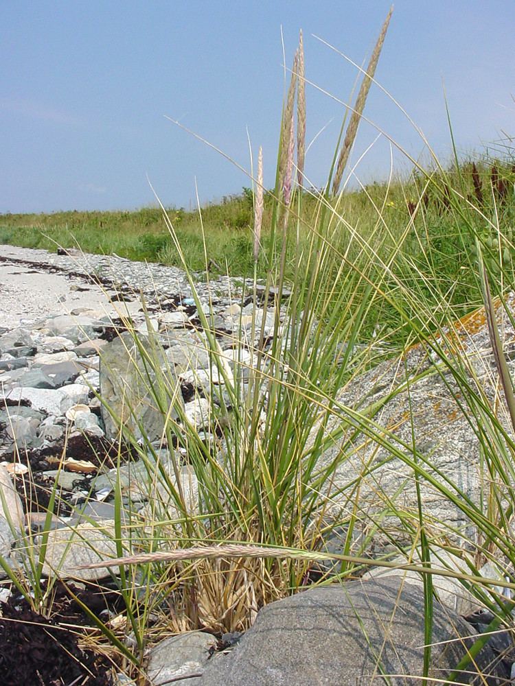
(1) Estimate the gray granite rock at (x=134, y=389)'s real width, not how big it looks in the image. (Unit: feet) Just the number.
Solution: 0.5
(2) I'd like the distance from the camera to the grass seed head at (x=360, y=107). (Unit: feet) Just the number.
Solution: 3.7
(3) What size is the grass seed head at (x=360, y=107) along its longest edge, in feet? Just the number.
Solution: 0.8
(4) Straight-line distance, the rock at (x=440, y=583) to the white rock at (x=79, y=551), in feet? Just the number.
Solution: 1.7
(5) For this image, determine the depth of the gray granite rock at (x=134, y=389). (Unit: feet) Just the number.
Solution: 6.1
